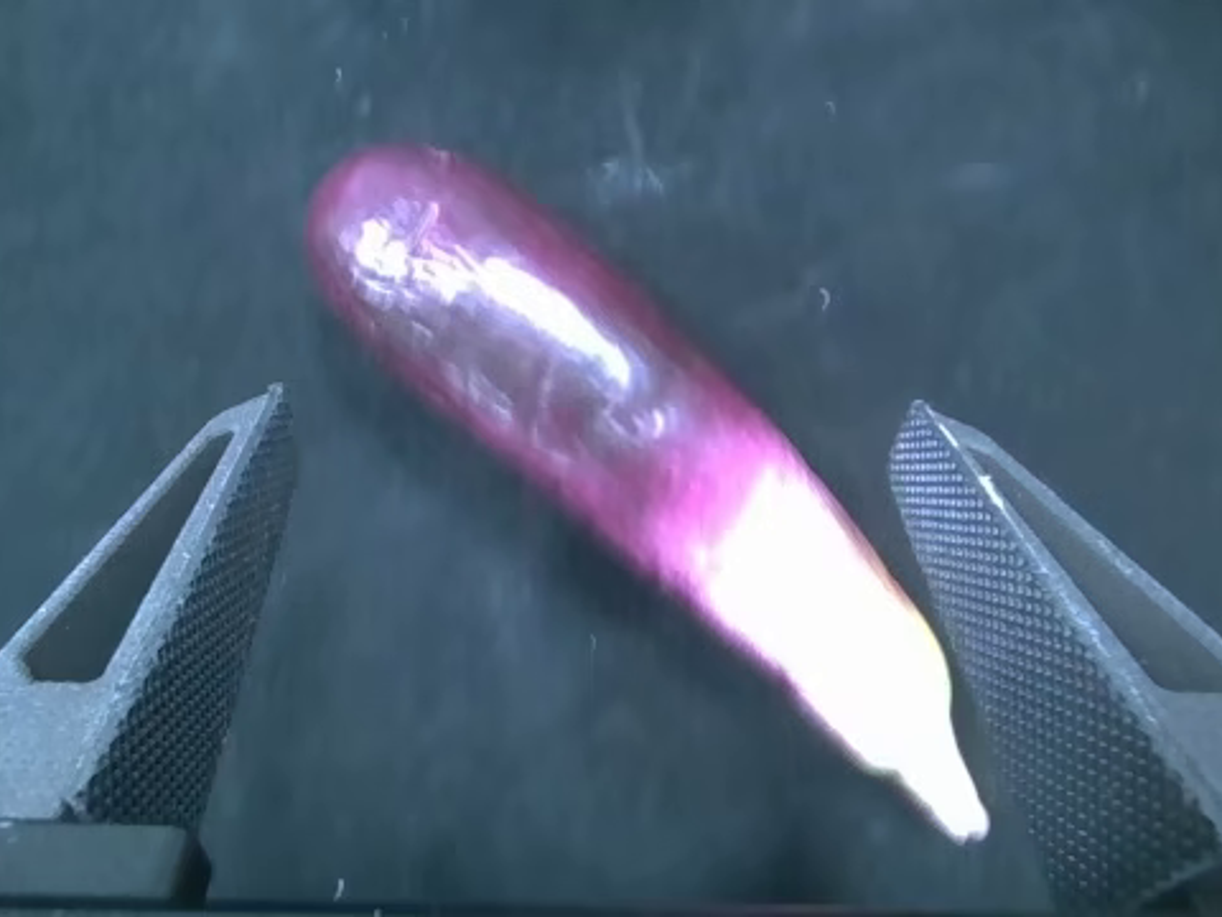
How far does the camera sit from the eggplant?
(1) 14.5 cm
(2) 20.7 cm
(1)
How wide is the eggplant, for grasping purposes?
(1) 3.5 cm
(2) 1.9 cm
(1)
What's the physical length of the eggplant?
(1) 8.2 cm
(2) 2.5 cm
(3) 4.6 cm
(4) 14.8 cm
(4)
